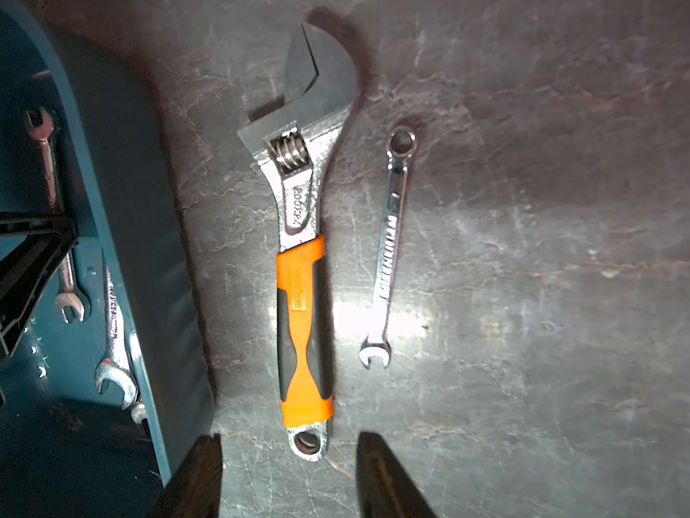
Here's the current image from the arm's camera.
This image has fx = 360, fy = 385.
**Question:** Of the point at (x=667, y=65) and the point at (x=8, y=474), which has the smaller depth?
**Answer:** Going with the point at (x=667, y=65).

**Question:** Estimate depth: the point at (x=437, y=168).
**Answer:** Its depth is about 0.164 m.

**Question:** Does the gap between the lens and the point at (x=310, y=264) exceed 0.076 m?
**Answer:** Yep.

